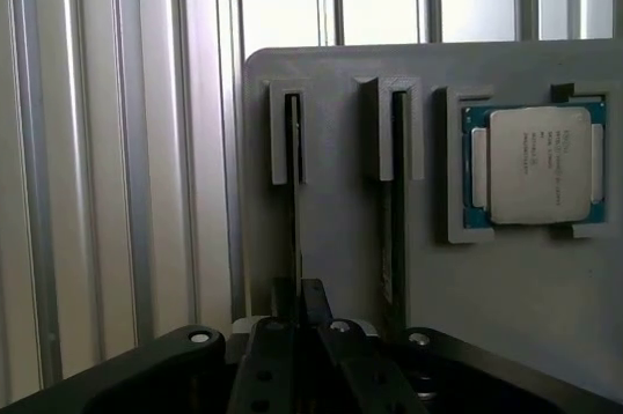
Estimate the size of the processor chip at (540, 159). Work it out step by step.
Physical span ≈ 4.1 cm
Opposite edges: (540, 108), (540, 223)
Span in pixels = 223 - 108 = 115 px
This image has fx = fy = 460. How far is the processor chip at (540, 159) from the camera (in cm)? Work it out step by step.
Depth = focal length * physical span / span in pixels = 460 * 4.1 / 115 = 16.4 cm
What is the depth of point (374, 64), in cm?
17.1
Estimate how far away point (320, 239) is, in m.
0.174
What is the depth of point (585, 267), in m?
0.177
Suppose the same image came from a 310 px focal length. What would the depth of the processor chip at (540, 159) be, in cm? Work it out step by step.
Depth = focal length * physical span / span in pixels = 310 * 4.1 / 115 = 11.1 cm
